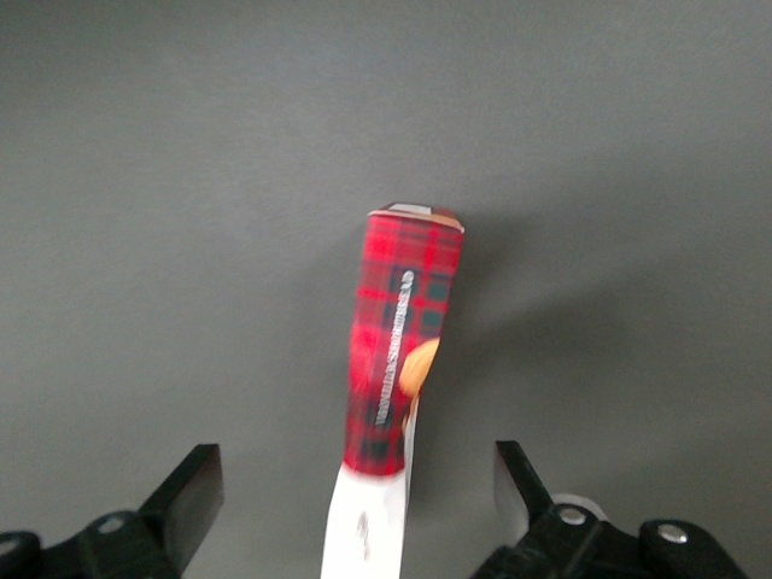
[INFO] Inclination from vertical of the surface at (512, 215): 90°
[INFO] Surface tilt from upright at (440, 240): 65°
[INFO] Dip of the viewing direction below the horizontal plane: 78°
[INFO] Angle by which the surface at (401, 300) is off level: 3°
